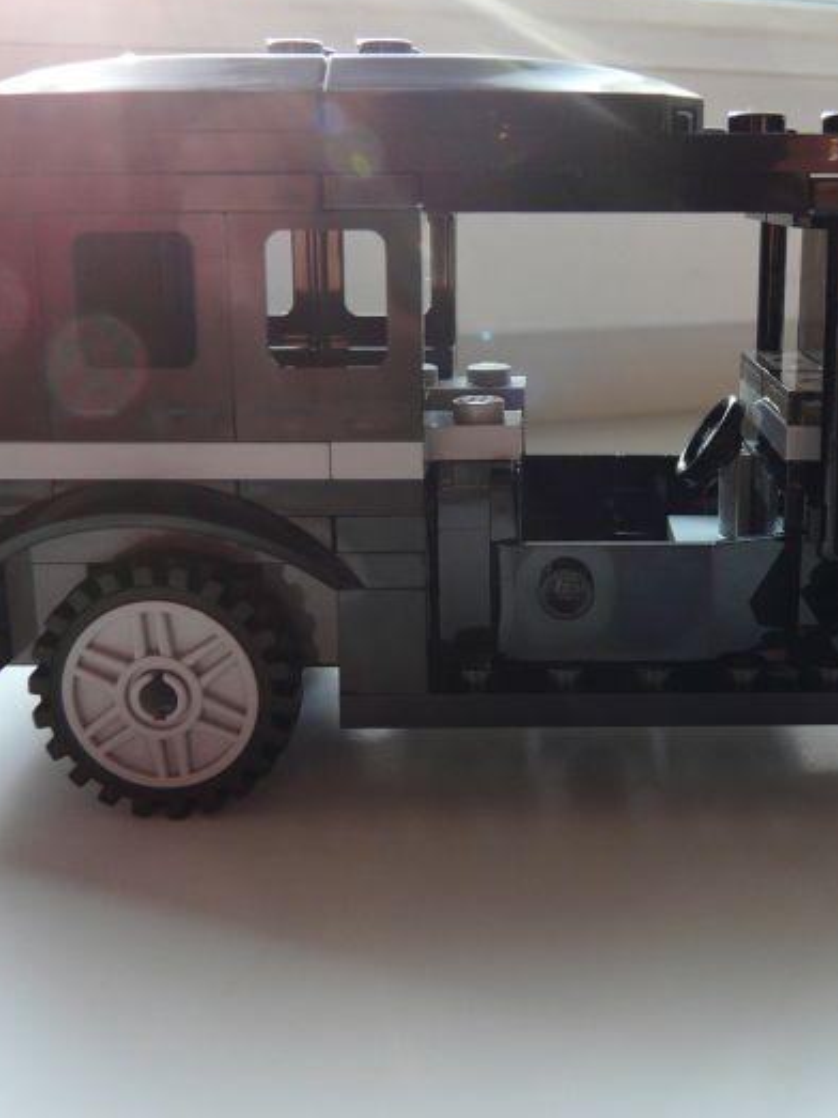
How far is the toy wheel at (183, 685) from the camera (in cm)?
13.2
